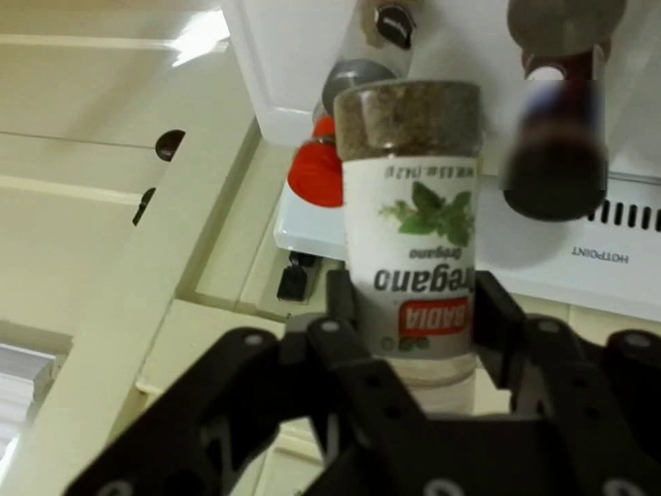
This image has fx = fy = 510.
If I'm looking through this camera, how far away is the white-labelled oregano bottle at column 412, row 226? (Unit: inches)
approximately 5.6 inches
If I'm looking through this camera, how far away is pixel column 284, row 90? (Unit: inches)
approximately 17.0 inches
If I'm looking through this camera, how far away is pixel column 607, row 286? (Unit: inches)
approximately 17.8 inches
